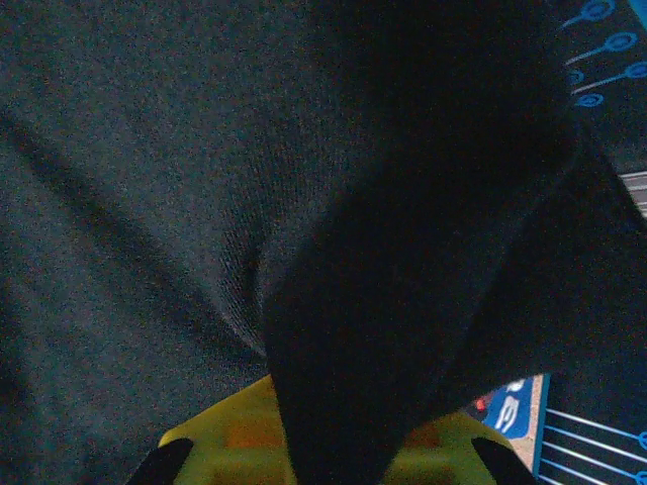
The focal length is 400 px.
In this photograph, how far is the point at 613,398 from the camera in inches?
16.31

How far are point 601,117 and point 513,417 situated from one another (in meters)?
0.27

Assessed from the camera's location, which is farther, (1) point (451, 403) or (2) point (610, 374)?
(2) point (610, 374)

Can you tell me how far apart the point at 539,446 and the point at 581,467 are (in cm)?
4.2

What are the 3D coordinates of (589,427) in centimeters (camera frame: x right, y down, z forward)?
(28.6, 19.6, 42.2)

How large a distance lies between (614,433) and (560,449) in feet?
0.19

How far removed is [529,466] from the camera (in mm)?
426

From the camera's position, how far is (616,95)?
31.8 cm

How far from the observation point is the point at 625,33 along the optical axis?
25.9 cm

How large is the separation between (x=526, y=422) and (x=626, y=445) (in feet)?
0.50

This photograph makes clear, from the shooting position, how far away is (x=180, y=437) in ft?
0.21

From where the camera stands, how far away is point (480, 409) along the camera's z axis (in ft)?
0.95

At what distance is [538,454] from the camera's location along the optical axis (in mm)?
444

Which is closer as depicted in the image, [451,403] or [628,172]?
[451,403]

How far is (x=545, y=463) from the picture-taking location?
1.453ft

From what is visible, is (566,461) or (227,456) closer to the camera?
(227,456)

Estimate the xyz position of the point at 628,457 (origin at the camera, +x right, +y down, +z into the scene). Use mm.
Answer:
(303, 211, 392)
